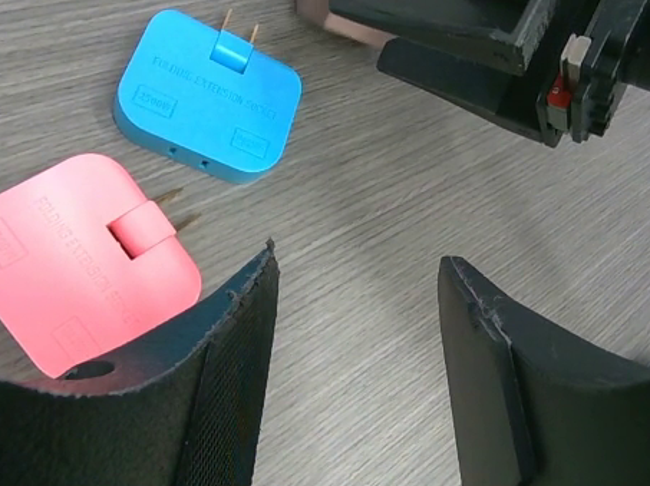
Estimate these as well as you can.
[request] In which horizontal direction in the image must the flat blue adapter at column 210, row 95 be moved to line up with the gripper?
[reply] Right.
[request] To widen the gripper's gap from the flat red adapter at column 73, row 263, is a move to the left or to the right needed?
[reply] Right.
[request] Would the gripper's fingertips stop short of the flat red adapter at column 73, row 263 on a forward move of 3 cm?
[reply] Nope.
[request] After the gripper moves 16 cm in its pointing direction, are the fingertips short of the point level with the flat blue adapter at column 210, row 95?
[reply] Nope.
[request] To reach the flat blue adapter at column 210, row 95, which vertical direction in the picture must the flat red adapter at column 73, row 263 travel?
[reply] Up.
